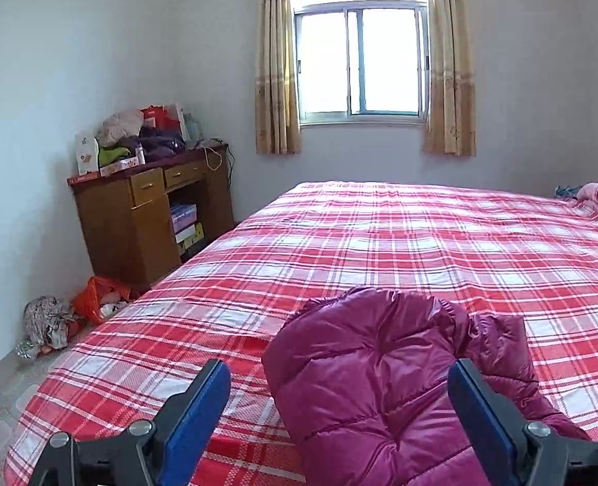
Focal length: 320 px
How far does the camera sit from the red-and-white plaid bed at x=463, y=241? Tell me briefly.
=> 67.9 centimeters or so.
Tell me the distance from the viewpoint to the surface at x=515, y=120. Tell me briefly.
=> About 165.2 centimeters.
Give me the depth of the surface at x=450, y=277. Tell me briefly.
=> Maybe 51.4 centimeters.
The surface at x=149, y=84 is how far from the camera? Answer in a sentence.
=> That's 193.6 centimeters.
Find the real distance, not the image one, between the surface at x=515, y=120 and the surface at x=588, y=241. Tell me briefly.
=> Somewhere around 144.2 centimeters.
